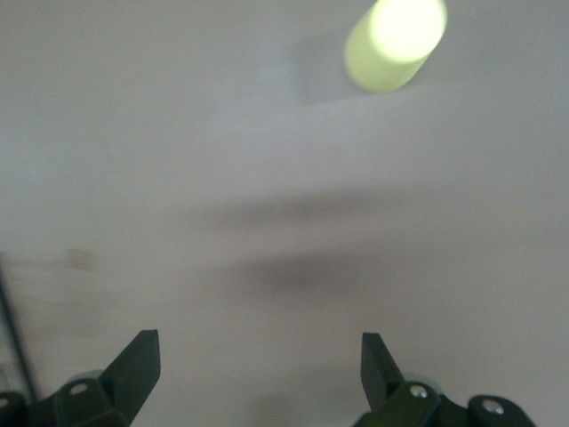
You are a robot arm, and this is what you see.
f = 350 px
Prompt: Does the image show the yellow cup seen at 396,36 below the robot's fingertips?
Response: no

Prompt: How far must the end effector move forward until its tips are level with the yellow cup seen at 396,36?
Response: 0.117 m

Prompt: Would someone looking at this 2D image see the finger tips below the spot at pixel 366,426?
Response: no

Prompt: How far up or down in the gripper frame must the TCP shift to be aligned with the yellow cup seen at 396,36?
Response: up by 0.184 m

